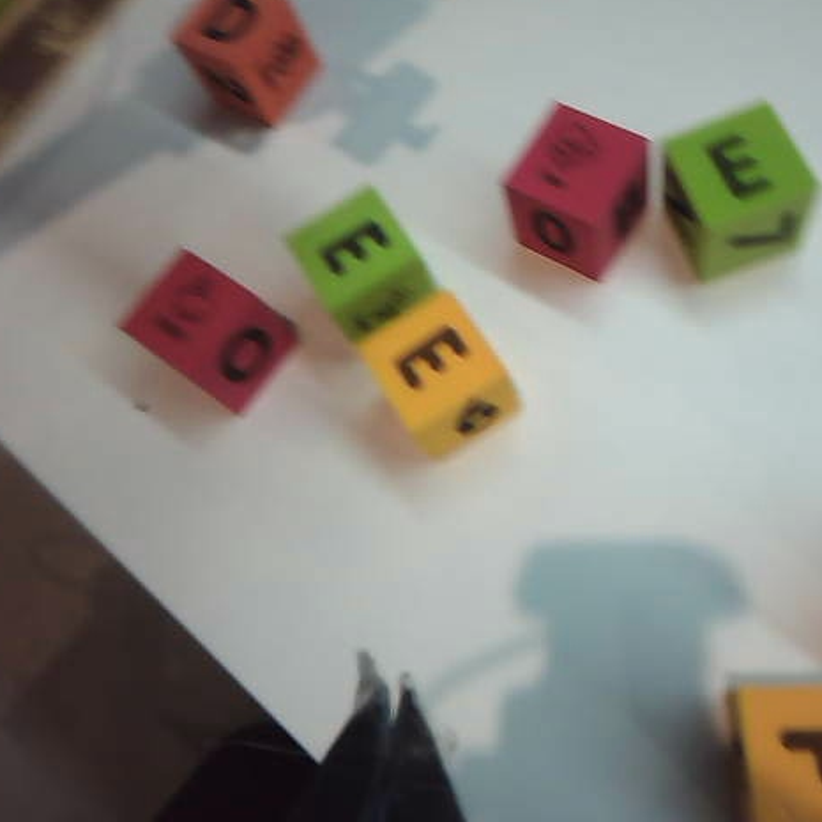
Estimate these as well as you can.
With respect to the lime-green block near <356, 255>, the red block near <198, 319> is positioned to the left in the frame.
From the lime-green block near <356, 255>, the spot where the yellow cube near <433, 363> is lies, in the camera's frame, 0.037 m to the right, 0.052 m down and 0.027 m back.
